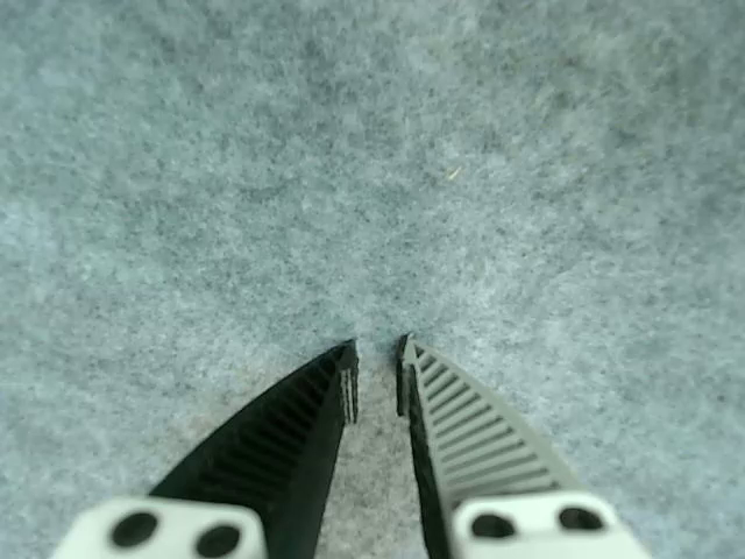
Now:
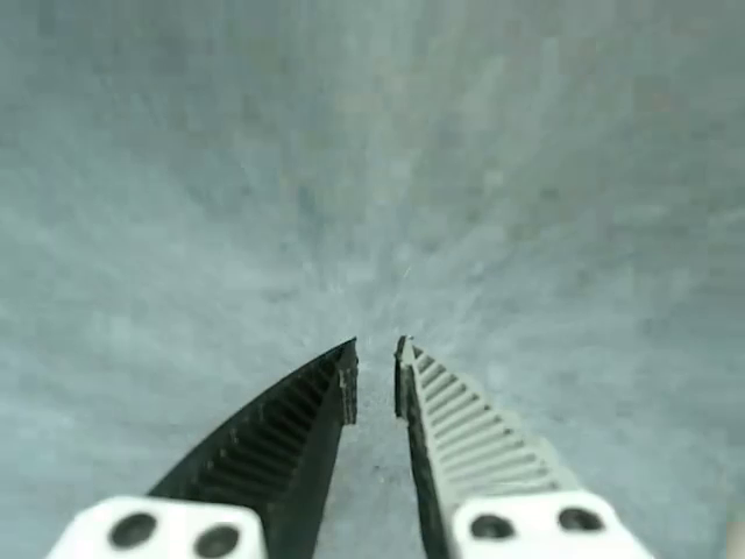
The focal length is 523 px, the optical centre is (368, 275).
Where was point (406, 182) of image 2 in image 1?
[479, 24]
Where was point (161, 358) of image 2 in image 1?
[84, 264]
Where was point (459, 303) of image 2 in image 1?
[527, 228]
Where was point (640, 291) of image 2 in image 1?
out of view
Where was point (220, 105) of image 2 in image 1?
out of view
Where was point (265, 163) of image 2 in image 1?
out of view
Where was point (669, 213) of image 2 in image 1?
out of view
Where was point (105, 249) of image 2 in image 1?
out of view
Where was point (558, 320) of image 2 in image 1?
[667, 267]
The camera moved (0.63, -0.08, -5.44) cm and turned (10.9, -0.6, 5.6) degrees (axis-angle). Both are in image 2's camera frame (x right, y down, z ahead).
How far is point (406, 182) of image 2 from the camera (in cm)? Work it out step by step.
Match in image 1: (479, 24)
Lens distortion: small
Without the rotation = (479, 24) rotated by (-10.9, 0.6, -5.6) degrees = (458, 128)
Disparity in y = 128 - 182 = -54 px
Pixels from centre = 128 - 275 = -147 px
Depth = (focal length · move down - pixels from centre · move ahead) / disparity = (523 · (-0.08) - (-147) · (-5.44)) / (-54) = (-41.84 - 799.68) / (-54) = -841.52 / (-54) = 15.6 cm
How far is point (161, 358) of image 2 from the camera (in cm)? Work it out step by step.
Match in image 1: (84, 264)
Lens distortion: small
Without the rotation = (84, 264) rotated by (-10.9, 0.6, -5.6) degrees = (91, 392)
Disparity in x = 91 - 161 = -70 px
Pixels from centre = 91 - 368 = -277 px
Depth = (focal length · move right - pixels from centre · move ahead) / disparity = (523 · 0.63 - (-277) · (-5.44)) / (-70) = (329.49 - 1506.88) / (-70) = -1177.39 / (-70) = 16.8 cm
